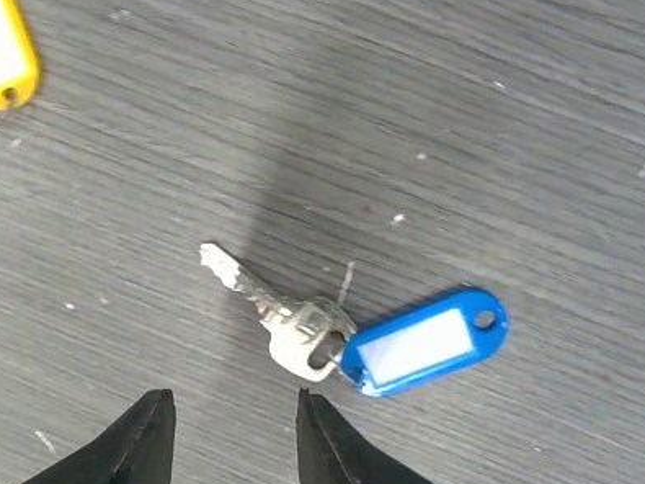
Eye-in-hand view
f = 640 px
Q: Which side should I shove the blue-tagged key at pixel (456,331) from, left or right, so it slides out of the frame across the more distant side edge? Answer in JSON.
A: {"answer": "right"}
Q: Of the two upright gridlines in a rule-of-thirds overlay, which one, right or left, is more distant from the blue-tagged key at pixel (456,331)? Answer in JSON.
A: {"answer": "left"}
